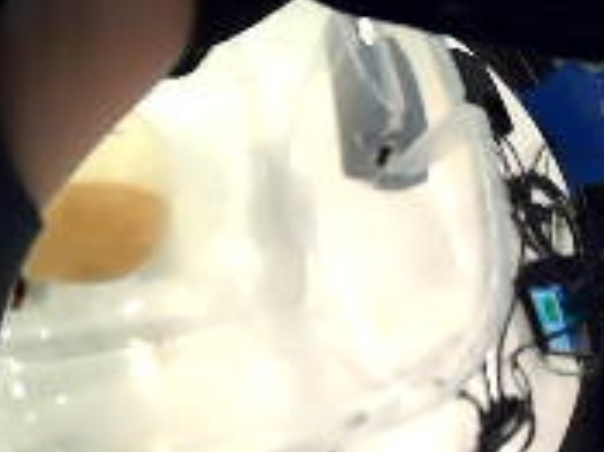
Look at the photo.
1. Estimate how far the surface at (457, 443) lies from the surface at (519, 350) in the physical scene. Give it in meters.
0.147m
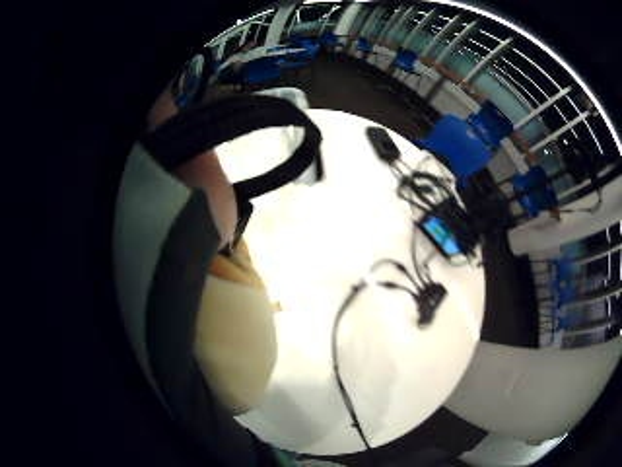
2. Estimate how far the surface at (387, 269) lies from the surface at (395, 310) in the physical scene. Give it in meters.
0.089m
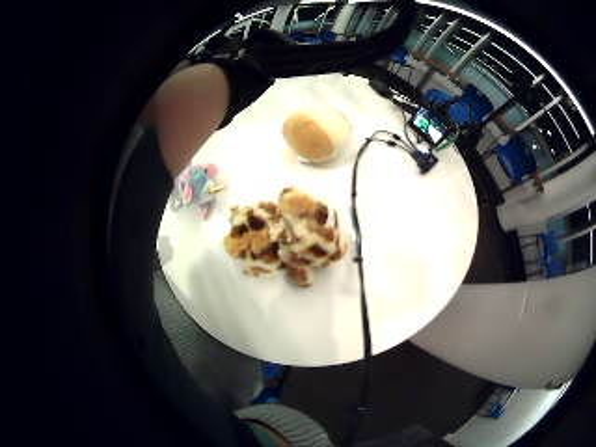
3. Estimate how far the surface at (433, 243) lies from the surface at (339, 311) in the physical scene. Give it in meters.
0.233m
